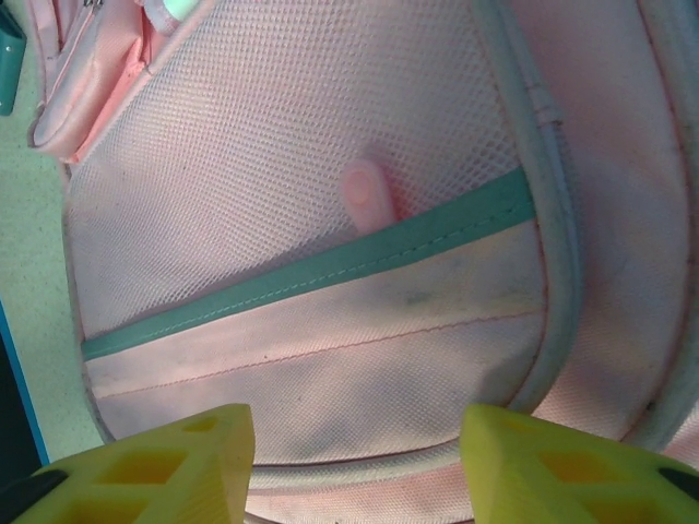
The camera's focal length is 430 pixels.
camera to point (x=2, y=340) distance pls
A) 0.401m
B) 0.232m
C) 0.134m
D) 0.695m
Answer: D) 0.695m
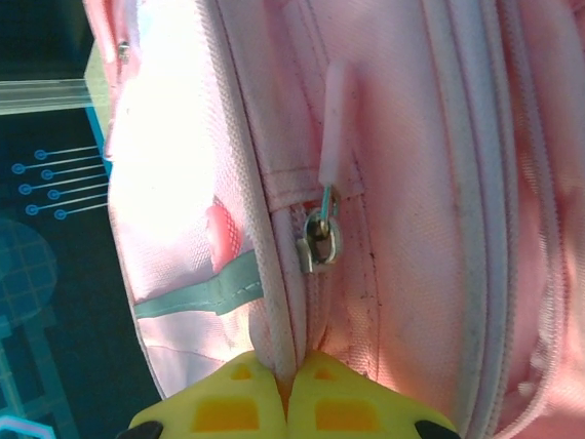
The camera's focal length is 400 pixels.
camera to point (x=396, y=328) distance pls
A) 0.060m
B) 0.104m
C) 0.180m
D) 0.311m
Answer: B) 0.104m
